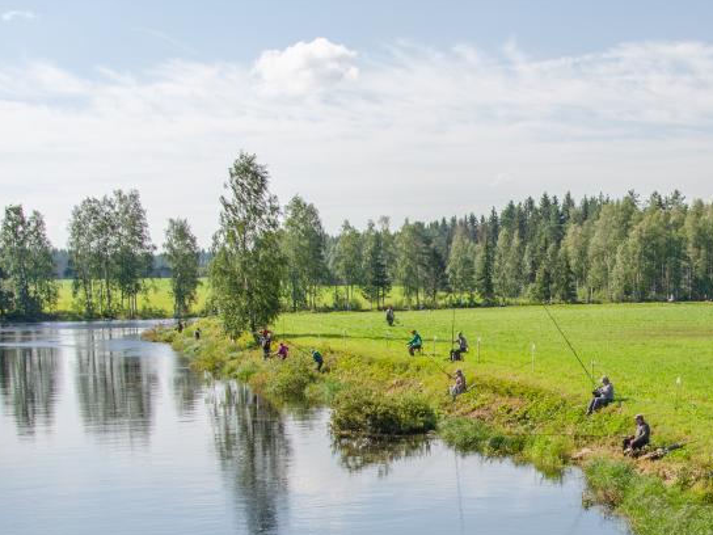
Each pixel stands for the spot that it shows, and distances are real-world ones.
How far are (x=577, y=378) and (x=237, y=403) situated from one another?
73.7 ft

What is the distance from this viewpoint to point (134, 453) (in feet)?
129

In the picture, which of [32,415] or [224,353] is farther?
[224,353]

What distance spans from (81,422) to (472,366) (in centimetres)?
2260

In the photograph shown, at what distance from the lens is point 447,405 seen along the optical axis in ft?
140

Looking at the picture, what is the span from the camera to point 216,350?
3029 inches

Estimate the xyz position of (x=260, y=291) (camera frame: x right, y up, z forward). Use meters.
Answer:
(-8.27, -2.09, 71.88)

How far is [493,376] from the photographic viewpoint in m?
43.6

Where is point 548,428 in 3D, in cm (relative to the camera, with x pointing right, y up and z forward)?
(837, -701, 3577)

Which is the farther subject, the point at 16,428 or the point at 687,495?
the point at 16,428

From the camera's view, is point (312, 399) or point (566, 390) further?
point (312, 399)

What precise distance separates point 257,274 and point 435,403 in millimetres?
32086

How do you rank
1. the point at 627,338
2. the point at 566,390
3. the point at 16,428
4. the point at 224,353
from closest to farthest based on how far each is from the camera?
the point at 566,390 < the point at 16,428 < the point at 627,338 < the point at 224,353

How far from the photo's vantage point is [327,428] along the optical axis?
43.2 meters

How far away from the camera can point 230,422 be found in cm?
4627

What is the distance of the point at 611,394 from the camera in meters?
34.8

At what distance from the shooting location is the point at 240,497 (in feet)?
101

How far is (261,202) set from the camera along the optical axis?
252ft

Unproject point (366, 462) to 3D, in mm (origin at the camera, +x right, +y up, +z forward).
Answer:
(433, -8352, 35608)

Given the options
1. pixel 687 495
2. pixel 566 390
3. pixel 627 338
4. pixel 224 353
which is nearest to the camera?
pixel 687 495

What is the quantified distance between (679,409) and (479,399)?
1131 cm

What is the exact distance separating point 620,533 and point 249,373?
41.6m

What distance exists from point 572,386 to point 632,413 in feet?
18.8
